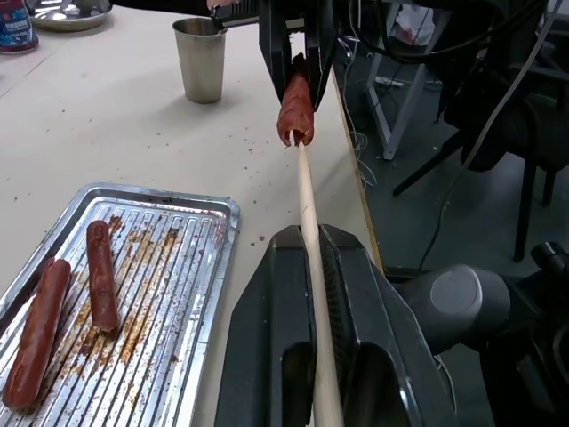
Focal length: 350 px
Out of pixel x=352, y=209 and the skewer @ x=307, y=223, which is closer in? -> skewer @ x=307, y=223
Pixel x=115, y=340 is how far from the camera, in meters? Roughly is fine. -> 0.21
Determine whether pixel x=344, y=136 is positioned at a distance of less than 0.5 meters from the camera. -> yes
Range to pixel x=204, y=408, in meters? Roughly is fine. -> 0.19
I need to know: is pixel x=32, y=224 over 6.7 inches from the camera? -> yes
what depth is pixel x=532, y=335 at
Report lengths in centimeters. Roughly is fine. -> 32
